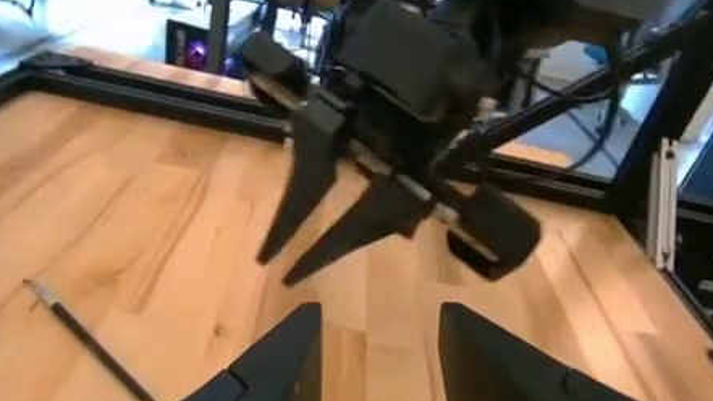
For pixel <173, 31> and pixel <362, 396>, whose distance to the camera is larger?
Pixel <173, 31>
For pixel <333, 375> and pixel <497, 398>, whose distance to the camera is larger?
Pixel <333, 375>
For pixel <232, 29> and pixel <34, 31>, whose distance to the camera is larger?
Pixel <34, 31>
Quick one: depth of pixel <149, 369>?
Around 11.9 inches
